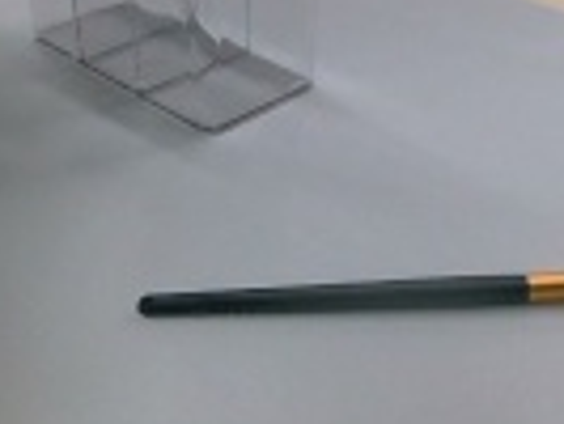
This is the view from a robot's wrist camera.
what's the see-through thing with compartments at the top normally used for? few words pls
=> holding and sorting small items
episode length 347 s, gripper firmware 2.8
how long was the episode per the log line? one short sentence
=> The episode was 347 s long.
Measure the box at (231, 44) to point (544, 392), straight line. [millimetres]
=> roughly 168 mm
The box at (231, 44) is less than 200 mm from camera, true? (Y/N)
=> N
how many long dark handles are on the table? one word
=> One
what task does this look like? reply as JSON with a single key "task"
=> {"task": "probably putting the dark-handled brush or stick into the clear divided holder"}
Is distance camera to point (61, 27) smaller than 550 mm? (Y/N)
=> Y
